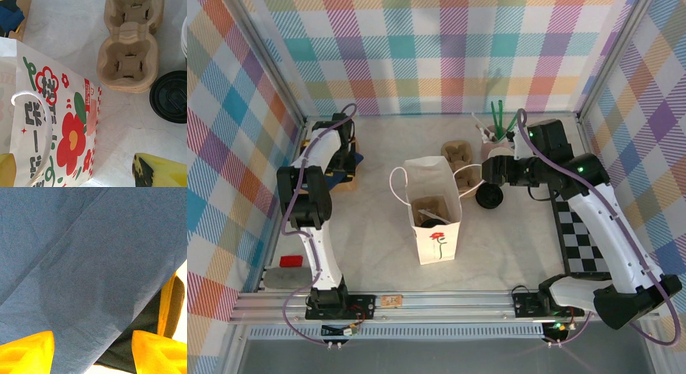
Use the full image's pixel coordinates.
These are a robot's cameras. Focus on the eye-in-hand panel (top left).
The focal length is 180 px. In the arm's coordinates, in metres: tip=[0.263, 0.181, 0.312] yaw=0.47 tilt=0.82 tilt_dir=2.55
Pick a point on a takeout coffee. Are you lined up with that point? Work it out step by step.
Takeout coffee: pixel (180, 102)
Spot straight below the gripper: (142, 144)
Gap right in the picture ~ 0.073 m
Gap up in the picture ~ 0.073 m
Picture right, in the arm's axes = (cos(yaw), sin(yaw)) = (cos(0.47), sin(0.47)) = (0.892, 0.453)
Picture up, in the arm's axes = (-sin(yaw), cos(yaw)) = (-0.453, 0.892)
Move = gap right * picture right + gap up * picture up = 0.073 * (0.892, 0.453) + 0.073 * (-0.453, 0.892) = (0.032, 0.098) m
Goal = tip + move = (0.263, 0.181) + (0.032, 0.098) = (0.295, 0.279) m
Length of the move = sqrt(0.032**2 + 0.098**2) = 0.103 m
Lined up (within 0.02 m)? 0.103 >= 0.02, so no
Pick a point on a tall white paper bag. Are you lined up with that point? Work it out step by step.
Tall white paper bag: pixel (20, 122)
Spot straight below the gripper: (142, 144)
Gap right in the picture ~ -0.083 m
Gap up in the picture ~ 0.029 m
Picture right, in the arm's axes = (cos(yaw), sin(yaw)) = (cos(0.47), sin(0.47)) = (0.892, 0.453)
Picture up, in the arm's axes = (-sin(yaw), cos(yaw)) = (-0.453, 0.892)
Move = gap right * picture right + gap up * picture up = -0.083 * (0.892, 0.453) + 0.029 * (-0.453, 0.892) = (-0.087, -0.012) m
Goal = tip + move = (0.263, 0.181) + (-0.087, -0.012) = (0.176, 0.169) m
Length of the move = sqrt((-0.087)**2 + (-0.012)**2) = 0.088 m
Lined up (within 0.02 m)? 0.088 >= 0.02, so no
